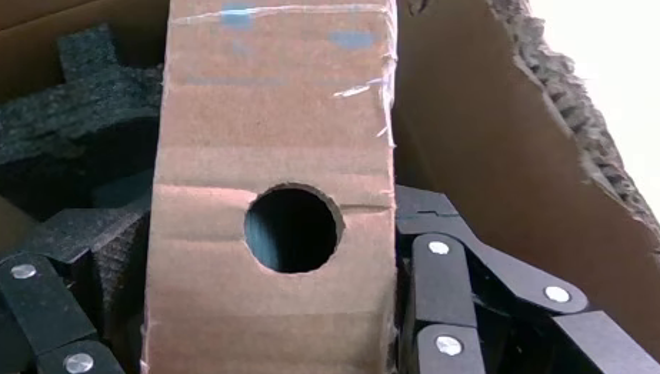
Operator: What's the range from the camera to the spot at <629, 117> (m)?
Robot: 0.460
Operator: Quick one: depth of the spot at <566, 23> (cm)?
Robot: 46.8
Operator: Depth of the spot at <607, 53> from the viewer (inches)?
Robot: 18.4
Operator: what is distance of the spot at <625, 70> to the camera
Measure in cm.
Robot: 46.7
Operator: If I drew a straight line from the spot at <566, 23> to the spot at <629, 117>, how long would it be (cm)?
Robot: 7.9
